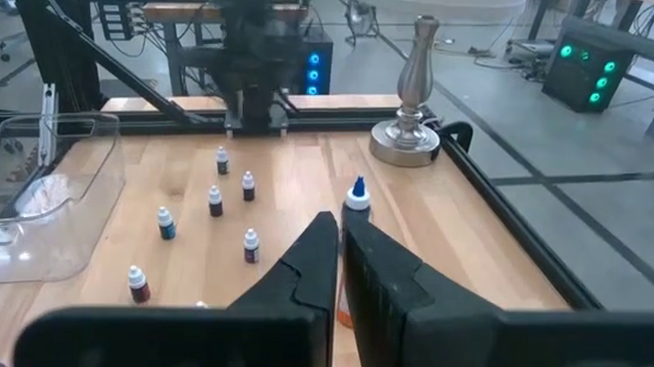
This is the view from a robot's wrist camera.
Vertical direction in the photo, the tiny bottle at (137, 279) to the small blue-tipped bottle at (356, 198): up.
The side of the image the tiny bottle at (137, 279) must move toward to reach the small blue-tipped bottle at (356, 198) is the right.
